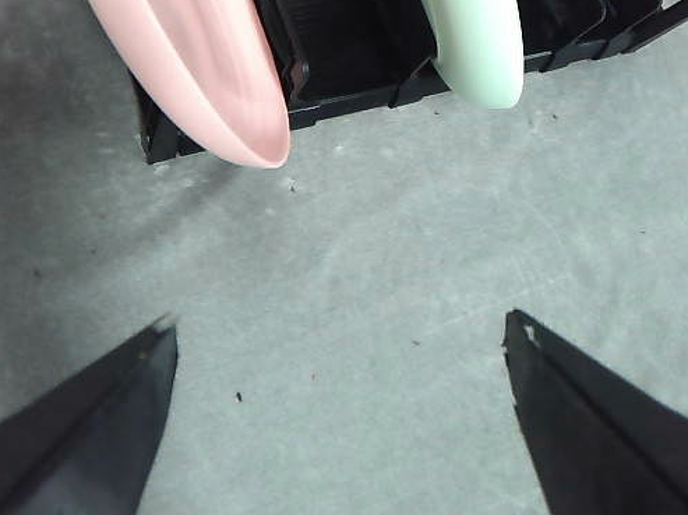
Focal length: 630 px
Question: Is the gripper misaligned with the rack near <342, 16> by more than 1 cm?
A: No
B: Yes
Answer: B

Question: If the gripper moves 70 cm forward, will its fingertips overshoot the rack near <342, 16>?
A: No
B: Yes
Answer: B

